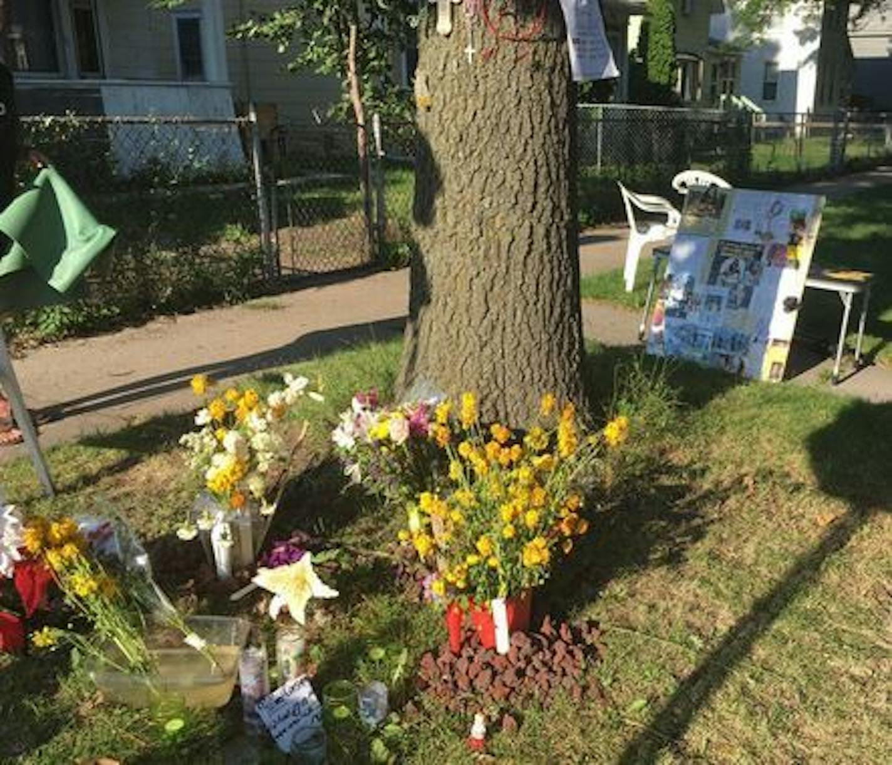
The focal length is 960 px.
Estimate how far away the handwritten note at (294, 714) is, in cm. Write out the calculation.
Edges: (277, 688), (309, 740)
True span ≈ 16.5 cm
Span in the image = sqrt((309 - 277)^2 + (740 - 688)^2) = 61 px
Distance = focal length * true span / span in the image = 960 * 16.5 / 61 = 259.7 cm
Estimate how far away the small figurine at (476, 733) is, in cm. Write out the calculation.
Edges: (480, 712), (475, 751)
True span ≈ 10.7 cm
Span in the image = sqrt((480 - 475)^2 + (751 - 712)^2) = 39 px
Distance = focal length * true span / span in the image = 960 * 10.7 / 39 = 263.4 cm
